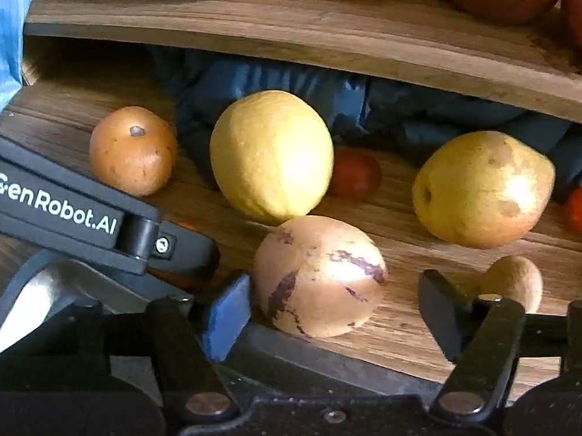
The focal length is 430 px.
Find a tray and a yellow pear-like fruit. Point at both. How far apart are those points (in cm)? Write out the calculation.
Tray: pixel (267, 362), depth ≈ 15.3 cm
Yellow pear-like fruit: pixel (482, 189), depth ≈ 16.2 cm
Offset in the image plane ≈ 10.6 cm
Depth offset = 16.2 - 15.3 = 0.9 cm
Total distance = sqrt(offset in the image plane^2 + depth offset^2) = sqrt(10.6^2 + 0.9^2) = 10.6 cm
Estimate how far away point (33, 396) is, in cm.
4.8
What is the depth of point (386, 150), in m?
0.228
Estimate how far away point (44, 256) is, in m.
0.174
